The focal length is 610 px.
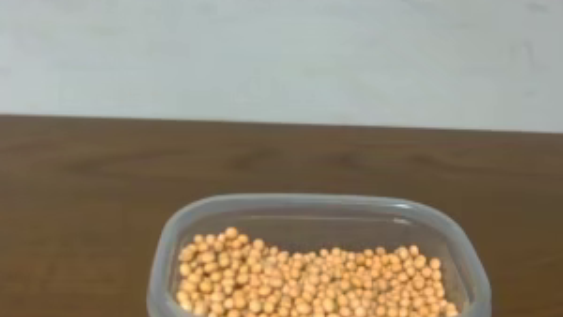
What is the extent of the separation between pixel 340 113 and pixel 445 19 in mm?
136

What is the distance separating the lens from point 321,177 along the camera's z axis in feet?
1.715

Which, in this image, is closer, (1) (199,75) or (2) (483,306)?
(2) (483,306)

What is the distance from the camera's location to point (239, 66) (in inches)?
23.66

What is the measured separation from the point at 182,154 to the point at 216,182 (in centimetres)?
6.1

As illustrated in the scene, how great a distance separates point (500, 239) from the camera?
1.461 feet

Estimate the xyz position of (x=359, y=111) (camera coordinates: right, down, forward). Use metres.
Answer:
(0.081, -0.047, 0.624)

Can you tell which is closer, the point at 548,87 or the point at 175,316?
the point at 175,316

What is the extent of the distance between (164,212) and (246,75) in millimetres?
192

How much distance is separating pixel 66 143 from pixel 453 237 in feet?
1.254

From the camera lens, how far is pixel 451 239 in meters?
0.318

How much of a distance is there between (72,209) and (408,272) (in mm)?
271

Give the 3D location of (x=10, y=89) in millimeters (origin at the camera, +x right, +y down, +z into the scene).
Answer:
(-252, -63, 602)

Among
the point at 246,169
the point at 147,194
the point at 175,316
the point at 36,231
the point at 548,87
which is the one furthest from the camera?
the point at 548,87

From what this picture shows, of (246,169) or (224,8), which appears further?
(224,8)

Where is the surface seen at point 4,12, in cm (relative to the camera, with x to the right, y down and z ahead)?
(-24.2, -12.7, 57.3)

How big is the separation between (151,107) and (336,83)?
18.3 centimetres

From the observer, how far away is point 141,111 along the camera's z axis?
616mm

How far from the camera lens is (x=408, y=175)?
0.534 m

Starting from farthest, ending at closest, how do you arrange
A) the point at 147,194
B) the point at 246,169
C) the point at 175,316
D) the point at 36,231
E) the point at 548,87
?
the point at 548,87
the point at 246,169
the point at 147,194
the point at 36,231
the point at 175,316

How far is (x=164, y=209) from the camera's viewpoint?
0.471 meters

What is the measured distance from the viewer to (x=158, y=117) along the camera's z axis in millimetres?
620

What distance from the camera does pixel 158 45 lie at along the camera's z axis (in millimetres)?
590
